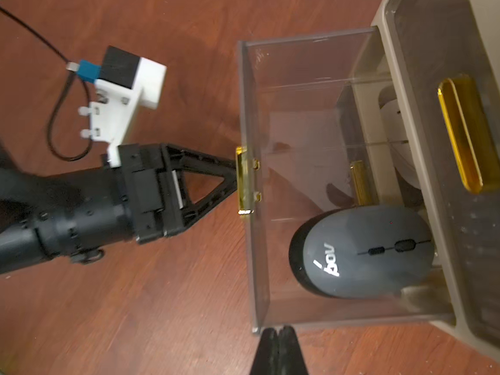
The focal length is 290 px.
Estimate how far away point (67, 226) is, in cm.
19.5
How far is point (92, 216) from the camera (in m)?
0.20
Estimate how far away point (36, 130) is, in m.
0.34
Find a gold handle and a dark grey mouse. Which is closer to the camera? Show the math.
Gold handle: pixel (475, 155), depth ~ 12.9 cm
Dark grey mouse: pixel (363, 252), depth ~ 20.4 cm
Comparison: 12.9 < 20.4
Closer to the camera: gold handle
